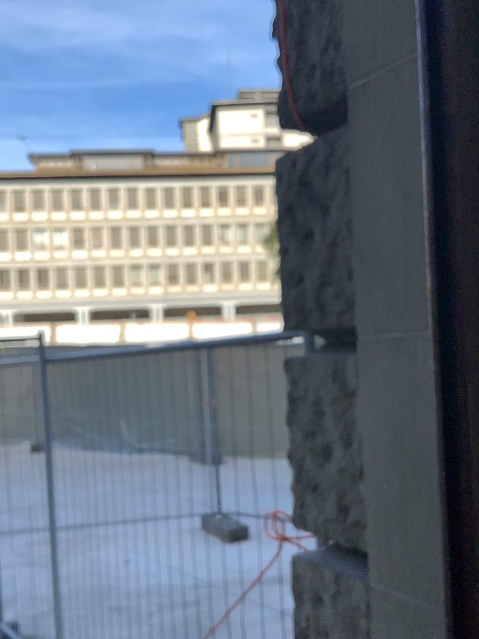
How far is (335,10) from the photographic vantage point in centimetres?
156

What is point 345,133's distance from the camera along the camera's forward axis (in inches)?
59.5

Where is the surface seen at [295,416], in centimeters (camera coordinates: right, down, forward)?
(14, 25, 182)

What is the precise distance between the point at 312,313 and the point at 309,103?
49 centimetres

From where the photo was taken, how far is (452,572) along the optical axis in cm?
99

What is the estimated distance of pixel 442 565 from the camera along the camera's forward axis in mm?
1003

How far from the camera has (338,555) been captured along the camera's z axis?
166cm

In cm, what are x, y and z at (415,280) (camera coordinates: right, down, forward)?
(32, -7, 133)

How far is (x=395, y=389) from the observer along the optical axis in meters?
1.40

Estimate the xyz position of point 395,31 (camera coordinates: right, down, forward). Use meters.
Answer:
(0.29, -0.54, 1.37)

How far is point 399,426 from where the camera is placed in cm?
139

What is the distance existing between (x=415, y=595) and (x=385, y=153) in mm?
840

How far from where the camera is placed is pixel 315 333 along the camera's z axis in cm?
172

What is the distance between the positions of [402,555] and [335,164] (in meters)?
0.82

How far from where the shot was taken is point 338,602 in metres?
1.64
